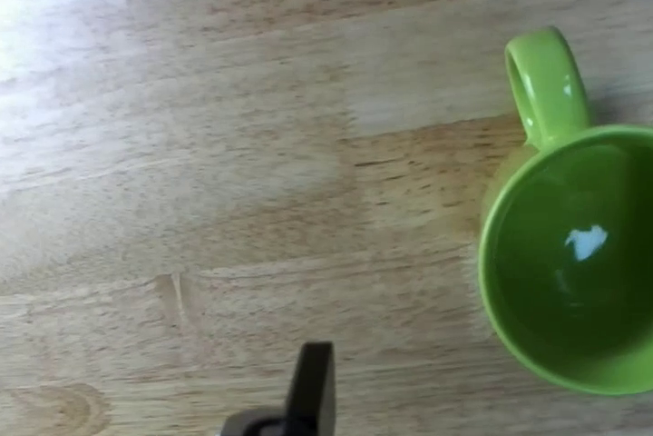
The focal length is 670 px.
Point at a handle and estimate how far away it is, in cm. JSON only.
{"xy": [550, 86], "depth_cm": 20.9}
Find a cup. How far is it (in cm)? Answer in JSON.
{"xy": [607, 268], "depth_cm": 29.4}
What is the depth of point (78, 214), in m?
0.327
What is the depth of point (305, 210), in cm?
31.2
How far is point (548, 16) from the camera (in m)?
0.279
